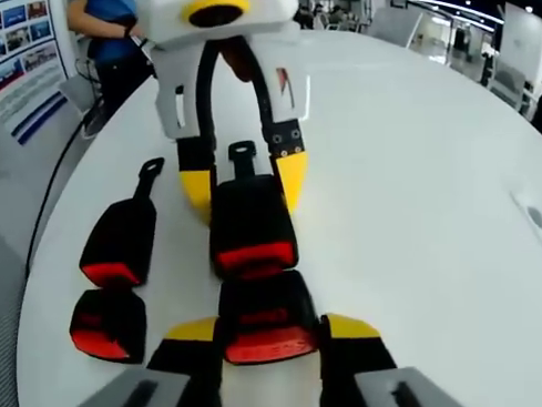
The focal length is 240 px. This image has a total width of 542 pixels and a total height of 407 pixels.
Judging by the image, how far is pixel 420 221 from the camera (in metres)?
0.165

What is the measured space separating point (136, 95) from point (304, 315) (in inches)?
23.60

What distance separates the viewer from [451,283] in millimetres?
126

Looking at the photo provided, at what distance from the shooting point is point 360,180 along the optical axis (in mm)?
201

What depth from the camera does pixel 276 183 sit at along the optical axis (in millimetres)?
164

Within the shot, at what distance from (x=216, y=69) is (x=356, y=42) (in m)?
0.709

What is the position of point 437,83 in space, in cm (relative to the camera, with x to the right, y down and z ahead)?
(44.5, -32.6, 44.9)

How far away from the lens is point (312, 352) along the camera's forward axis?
0.342 feet

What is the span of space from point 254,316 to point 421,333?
106 mm

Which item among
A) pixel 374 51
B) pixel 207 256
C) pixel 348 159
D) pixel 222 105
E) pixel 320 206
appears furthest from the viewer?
pixel 374 51

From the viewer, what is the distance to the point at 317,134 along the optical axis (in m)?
0.257

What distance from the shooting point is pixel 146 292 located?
14.0 centimetres

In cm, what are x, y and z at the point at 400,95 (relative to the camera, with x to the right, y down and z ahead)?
(23.7, -19.9, 35.0)

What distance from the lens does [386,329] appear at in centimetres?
11.4

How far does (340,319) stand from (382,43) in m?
1.279

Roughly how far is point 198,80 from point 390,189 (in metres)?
0.177

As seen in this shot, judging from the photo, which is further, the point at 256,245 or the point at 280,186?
the point at 280,186

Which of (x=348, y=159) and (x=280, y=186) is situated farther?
(x=348, y=159)

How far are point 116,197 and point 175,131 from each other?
135mm

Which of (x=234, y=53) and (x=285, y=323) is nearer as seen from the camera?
(x=285, y=323)

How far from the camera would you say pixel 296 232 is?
16.8 cm

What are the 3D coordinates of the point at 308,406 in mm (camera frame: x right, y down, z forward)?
(21, 107, 89)

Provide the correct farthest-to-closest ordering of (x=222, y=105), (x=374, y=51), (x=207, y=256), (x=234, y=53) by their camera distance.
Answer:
(x=374, y=51)
(x=222, y=105)
(x=207, y=256)
(x=234, y=53)
